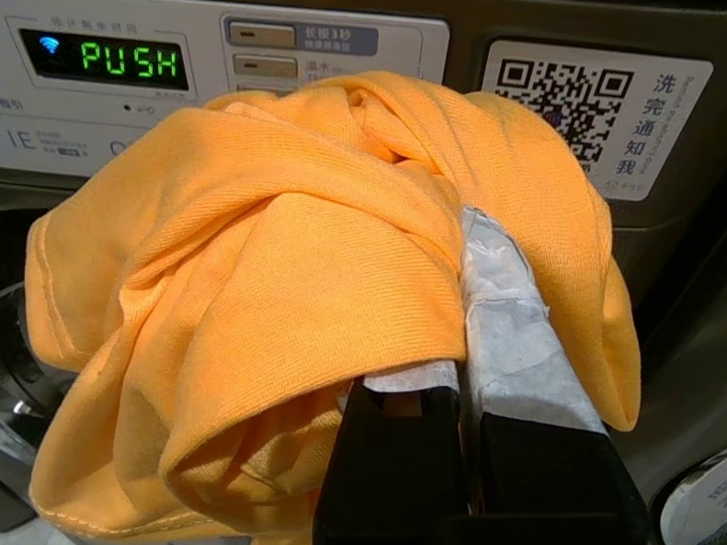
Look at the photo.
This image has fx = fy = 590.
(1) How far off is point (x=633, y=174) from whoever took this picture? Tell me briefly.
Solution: 30.4 cm from the camera.
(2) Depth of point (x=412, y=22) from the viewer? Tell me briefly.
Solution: Estimated at 24.0 cm.
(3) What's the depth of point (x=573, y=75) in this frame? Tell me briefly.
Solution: 25.9 cm from the camera.
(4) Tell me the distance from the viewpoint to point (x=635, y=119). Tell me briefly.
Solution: 27.6 cm, roughly.
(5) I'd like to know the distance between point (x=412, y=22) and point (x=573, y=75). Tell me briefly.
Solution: roughly 7.7 cm
